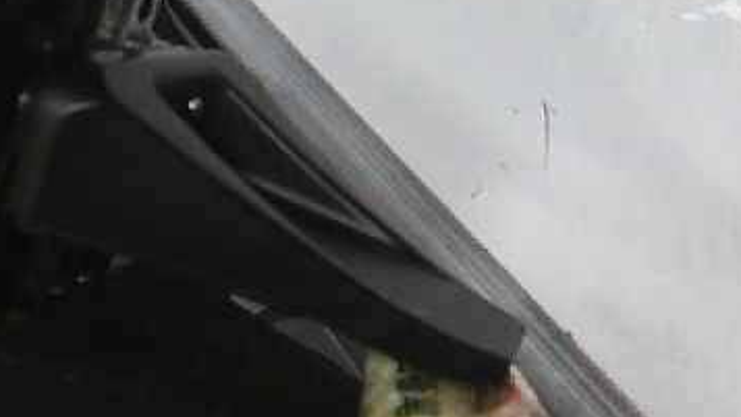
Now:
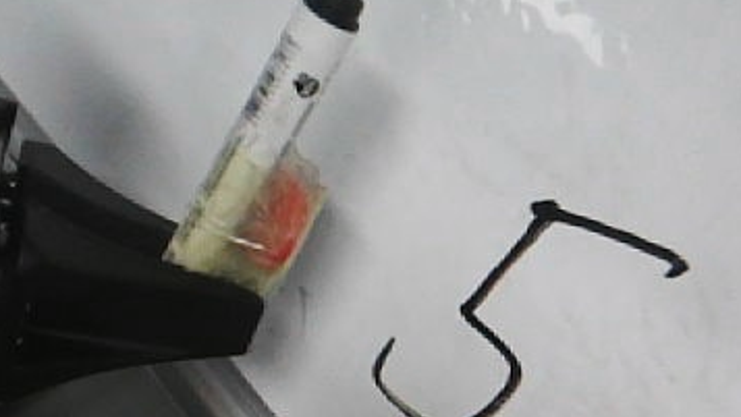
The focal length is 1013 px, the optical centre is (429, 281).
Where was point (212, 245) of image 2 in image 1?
moved
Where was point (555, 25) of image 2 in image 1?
out of view
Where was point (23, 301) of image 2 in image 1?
moved
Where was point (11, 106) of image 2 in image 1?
moved
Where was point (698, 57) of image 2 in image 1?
out of view
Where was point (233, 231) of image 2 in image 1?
moved
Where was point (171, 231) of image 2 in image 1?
moved
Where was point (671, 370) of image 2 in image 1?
out of view
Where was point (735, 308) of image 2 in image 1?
out of view
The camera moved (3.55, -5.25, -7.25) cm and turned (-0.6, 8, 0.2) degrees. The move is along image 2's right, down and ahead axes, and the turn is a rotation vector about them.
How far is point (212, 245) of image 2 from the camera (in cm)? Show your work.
Match in image 1: it moved, so can't triangulate
Depth ≈ 27.7 cm
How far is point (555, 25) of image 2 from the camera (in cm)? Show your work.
Match in image 1: out of view, so can't triangulate
Depth ≈ 28.5 cm
